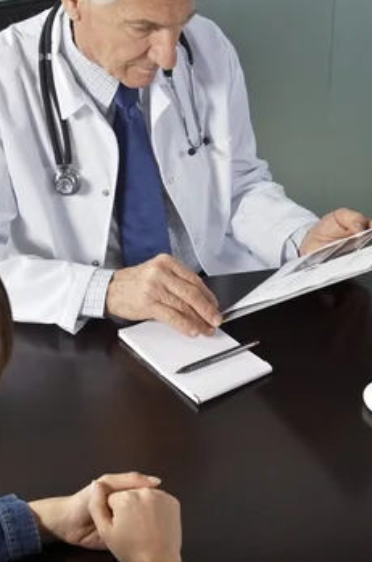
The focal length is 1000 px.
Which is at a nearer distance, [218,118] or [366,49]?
[218,118]

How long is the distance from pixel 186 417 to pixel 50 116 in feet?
2.06

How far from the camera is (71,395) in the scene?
48.6 inches

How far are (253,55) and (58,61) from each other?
48.1 inches

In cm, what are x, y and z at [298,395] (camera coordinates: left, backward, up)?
(-14, -124, -14)

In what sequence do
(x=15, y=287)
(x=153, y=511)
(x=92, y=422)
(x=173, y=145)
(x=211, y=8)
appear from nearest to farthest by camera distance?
(x=153, y=511) → (x=92, y=422) → (x=15, y=287) → (x=173, y=145) → (x=211, y=8)

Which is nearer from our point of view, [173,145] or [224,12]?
[173,145]

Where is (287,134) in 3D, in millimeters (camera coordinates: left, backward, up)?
(-291, -2897, 420)

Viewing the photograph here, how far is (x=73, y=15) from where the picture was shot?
5.18ft

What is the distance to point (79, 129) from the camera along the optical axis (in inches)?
64.1

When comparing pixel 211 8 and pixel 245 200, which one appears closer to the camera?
pixel 245 200

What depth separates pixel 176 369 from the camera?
1.27m

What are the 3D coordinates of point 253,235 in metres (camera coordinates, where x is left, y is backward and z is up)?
(-0.12, -1.83, 0.08)

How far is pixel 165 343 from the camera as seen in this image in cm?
133

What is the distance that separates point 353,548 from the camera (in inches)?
39.3

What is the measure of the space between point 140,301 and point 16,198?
361 millimetres

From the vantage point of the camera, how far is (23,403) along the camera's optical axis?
1.22 m

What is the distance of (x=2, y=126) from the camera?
5.12 ft

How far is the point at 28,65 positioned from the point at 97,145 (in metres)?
0.17

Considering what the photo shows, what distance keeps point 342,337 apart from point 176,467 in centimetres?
36

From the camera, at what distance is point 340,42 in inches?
110

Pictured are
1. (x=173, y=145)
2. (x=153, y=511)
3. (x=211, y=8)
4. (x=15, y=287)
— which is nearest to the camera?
(x=153, y=511)

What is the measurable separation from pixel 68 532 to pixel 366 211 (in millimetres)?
2261
